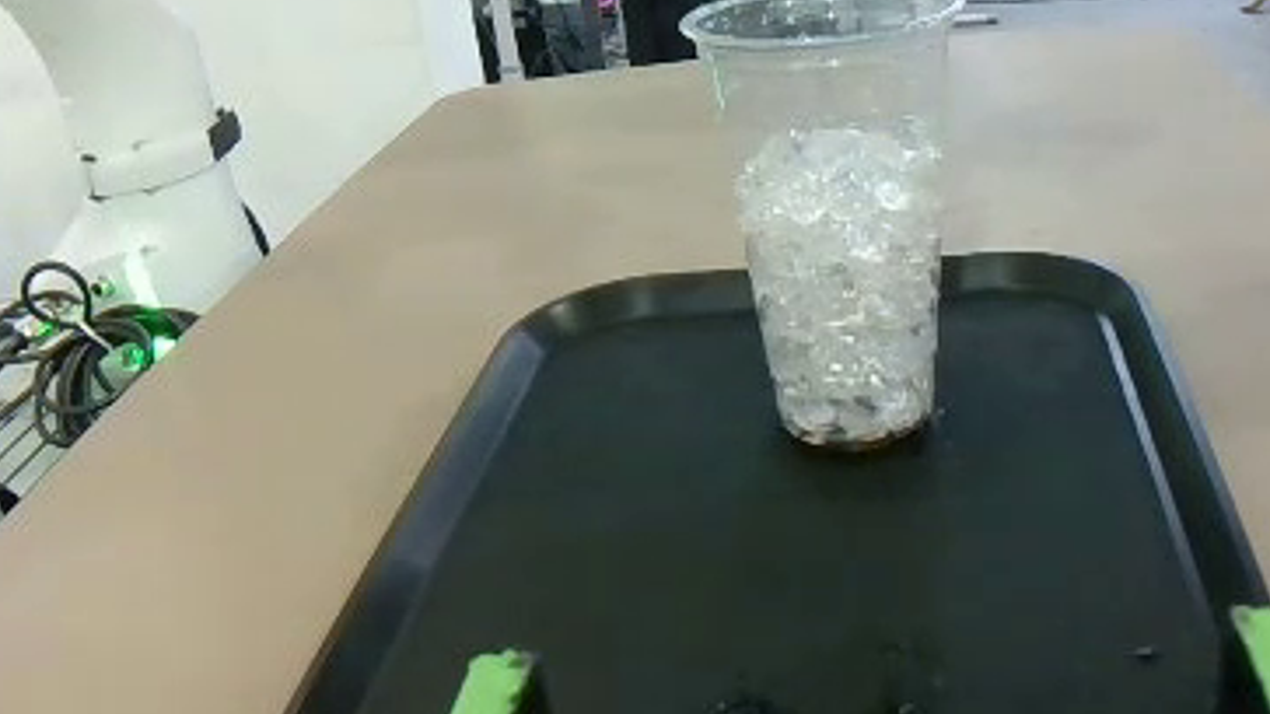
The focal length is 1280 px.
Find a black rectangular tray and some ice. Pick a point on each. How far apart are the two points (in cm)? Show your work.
Black rectangular tray: at (893, 687), depth ≈ 30.8 cm
Ice: at (837, 197), depth ≈ 37.5 cm
Offset in the image plane ≈ 12.6 cm
Depth offset = 37.5 - 30.8 = 6.7 cm
Straight-line distance = √(offset in the image plane² + depth offset²) = √(12.6² + 6.7²) = 14.3 cm
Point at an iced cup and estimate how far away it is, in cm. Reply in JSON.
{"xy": [830, 68], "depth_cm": 35.6}
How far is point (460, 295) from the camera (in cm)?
59.6
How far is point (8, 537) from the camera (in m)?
0.430
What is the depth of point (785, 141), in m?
0.370
